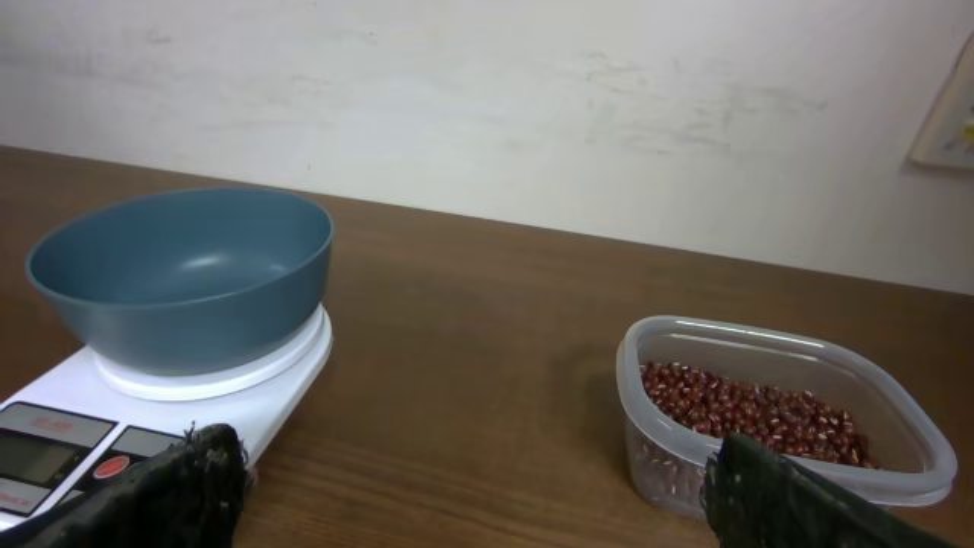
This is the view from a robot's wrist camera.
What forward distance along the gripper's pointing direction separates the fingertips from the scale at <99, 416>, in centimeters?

Estimated 14.8 centimeters.

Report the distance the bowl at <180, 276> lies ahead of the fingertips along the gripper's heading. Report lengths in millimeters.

About 262 millimeters along the axis.

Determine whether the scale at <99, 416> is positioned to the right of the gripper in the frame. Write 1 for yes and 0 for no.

0

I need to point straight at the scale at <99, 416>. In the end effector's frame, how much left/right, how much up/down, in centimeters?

You'd move 22.1 centimeters left and 12.1 centimeters down.

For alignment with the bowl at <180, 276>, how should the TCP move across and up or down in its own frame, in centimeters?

It's 23.0 centimeters left and 8.5 centimeters down in the gripper's frame.

